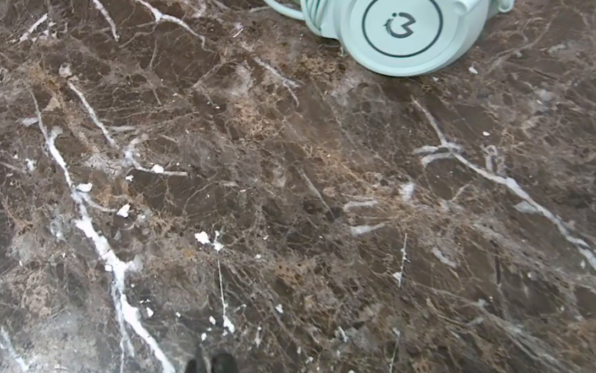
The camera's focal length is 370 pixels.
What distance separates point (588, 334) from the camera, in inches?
It's 10.4 inches away.
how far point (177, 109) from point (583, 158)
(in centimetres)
Somewhere around 29.6 centimetres.
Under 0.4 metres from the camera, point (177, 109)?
yes
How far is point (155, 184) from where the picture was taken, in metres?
Depth: 0.266 metres.
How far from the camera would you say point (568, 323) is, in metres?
Point (568, 323) sits about 0.265 metres away.
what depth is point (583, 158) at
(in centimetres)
Somewhere near 31.2 centimetres.
